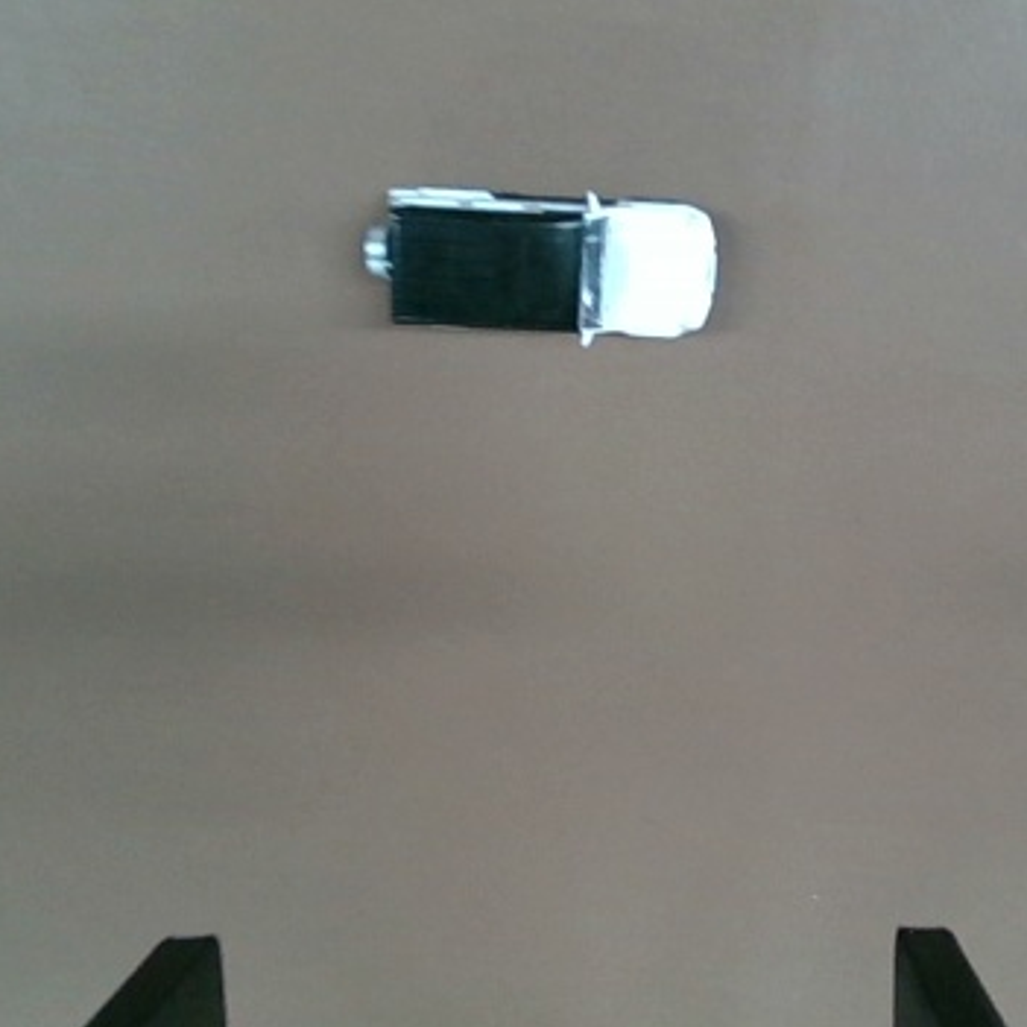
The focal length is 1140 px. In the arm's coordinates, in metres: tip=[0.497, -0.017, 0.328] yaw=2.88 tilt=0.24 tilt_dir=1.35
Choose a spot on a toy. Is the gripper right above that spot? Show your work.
Toy: at (548, 267)
Spot straight below the gripper: (602, 413)
Error right in the image ≈ -0.018 m
Error up in the image ≈ 0.067 m
Image right, in the arm's axes = (cos(yaw), sin(yaw)) = (cos(2.88), sin(2.88)) = (-0.966, 0.259)
Image up, in the arm's axes = (-sin(yaw), cos(yaw)) = (-0.259, -0.966)
Move = error right × image right + error up × image up = -0.018 × (-0.966, 0.259) + 0.067 × (-0.259, -0.966) = (0.000, -0.069) m
Target = tip + move = (0.497, -0.017) + (0.000, -0.069) = (0.497, -0.086) m
Distance to move = √(0.000² + (-0.069)²) = 0.069 m
Lined up (within 0.02 m)? 0.069 ≥ 0.02, so no
